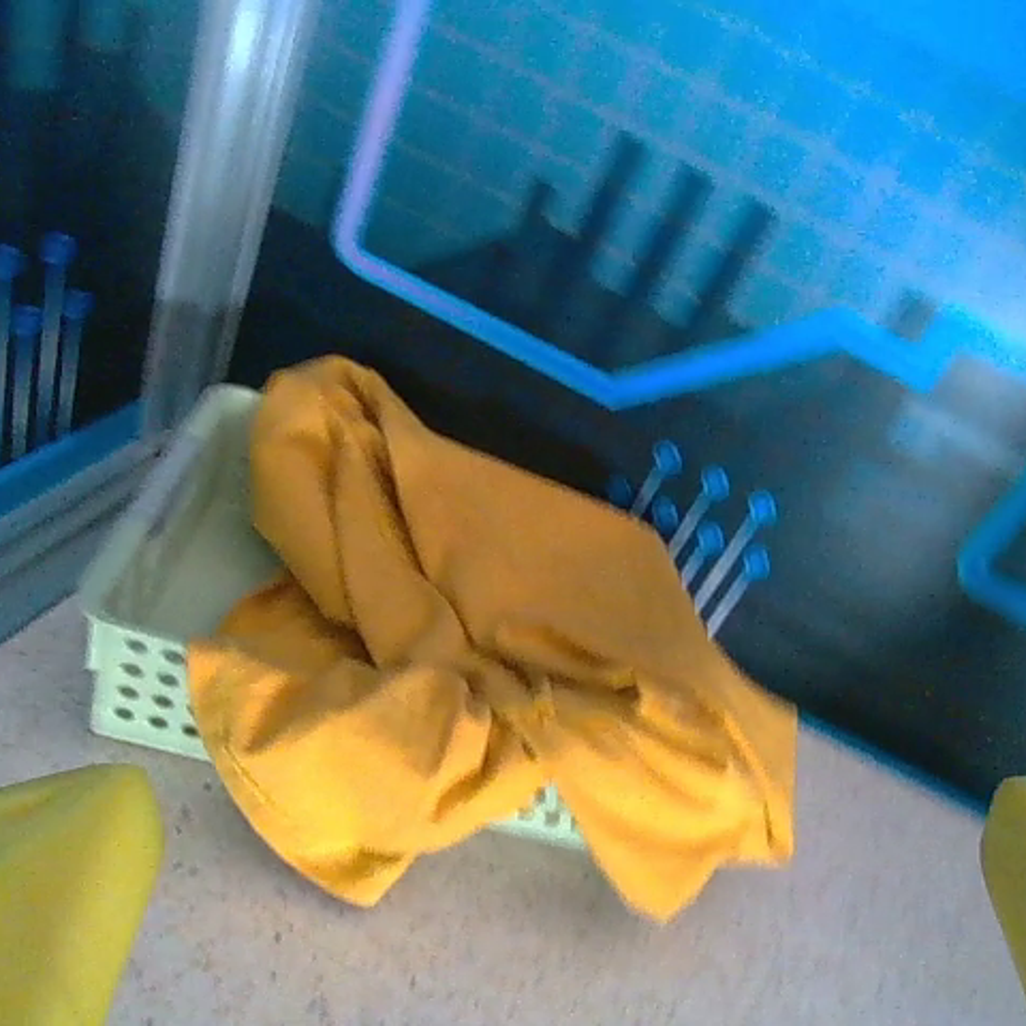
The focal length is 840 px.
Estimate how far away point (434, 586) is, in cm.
46.2
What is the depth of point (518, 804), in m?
0.347
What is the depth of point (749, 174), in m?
0.479
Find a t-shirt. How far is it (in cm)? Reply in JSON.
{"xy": [475, 665], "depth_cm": 39.5}
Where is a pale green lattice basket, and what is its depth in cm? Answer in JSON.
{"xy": [142, 685], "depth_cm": 35.7}
